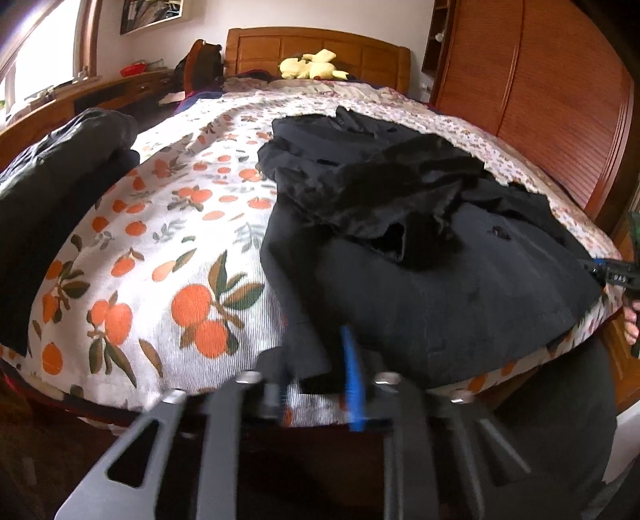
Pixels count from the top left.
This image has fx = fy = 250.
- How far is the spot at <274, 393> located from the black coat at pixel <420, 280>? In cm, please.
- ~12.3 cm
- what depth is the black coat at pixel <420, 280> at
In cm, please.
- ~15.6 cm
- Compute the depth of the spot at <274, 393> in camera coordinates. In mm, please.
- ~71 mm
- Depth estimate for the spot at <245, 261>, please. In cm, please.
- ~14.8 cm
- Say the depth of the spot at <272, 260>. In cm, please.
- ~13.3 cm
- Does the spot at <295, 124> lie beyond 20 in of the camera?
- no
